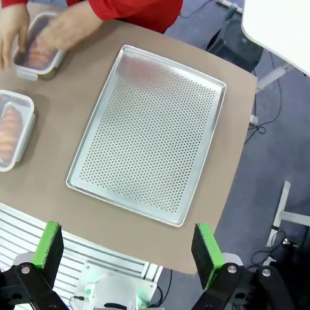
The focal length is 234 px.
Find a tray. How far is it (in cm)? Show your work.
Location: (148, 132)
Edges: (92, 114), (206, 156)
Apparent size = √((206 − 92)² + (156 − 114)²) = 121 px
Actual size ≈ 31.0 cm
Depth = focal length × actual size ÷ apparent size = 234 × 31.0 ÷ 121 = 60.0 cm
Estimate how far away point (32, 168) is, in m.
0.567
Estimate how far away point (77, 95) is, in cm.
58.5
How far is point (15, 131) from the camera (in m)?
0.555
